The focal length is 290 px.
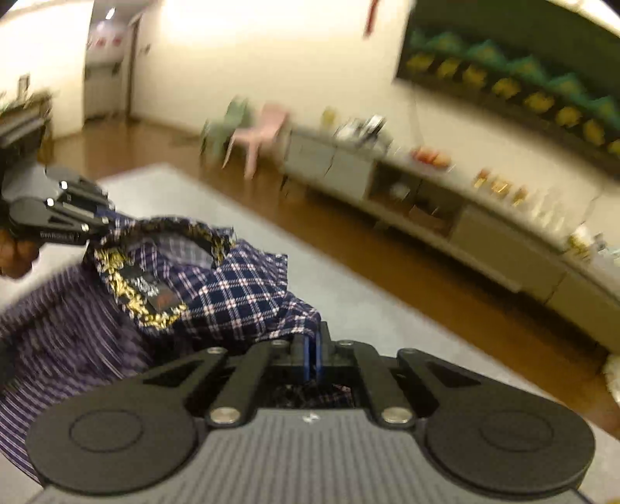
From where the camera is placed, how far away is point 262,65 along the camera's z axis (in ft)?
6.408

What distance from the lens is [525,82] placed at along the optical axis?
3.028 feet

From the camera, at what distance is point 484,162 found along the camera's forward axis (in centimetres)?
133.6

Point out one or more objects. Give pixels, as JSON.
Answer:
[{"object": "shirt", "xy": [240, 287]}]

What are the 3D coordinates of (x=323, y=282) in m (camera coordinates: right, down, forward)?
(0.016, 0.024, 0.431)

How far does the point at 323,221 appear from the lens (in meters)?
1.615

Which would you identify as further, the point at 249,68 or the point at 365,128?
the point at 249,68

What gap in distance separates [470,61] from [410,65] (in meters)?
0.356

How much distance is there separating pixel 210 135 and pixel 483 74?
211.6 centimetres

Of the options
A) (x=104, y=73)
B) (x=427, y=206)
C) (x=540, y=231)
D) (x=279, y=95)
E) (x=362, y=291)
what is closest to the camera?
(x=362, y=291)

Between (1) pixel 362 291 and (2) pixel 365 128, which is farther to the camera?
(2) pixel 365 128

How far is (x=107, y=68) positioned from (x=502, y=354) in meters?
5.768

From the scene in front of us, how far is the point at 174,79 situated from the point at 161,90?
0.428 meters

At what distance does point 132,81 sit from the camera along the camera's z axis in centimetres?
335.4

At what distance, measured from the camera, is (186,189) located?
0.639 m

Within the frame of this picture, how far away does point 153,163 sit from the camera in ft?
6.734

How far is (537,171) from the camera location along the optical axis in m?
1.150

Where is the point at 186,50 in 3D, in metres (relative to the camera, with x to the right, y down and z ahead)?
(-1.439, -2.465, 2.374)
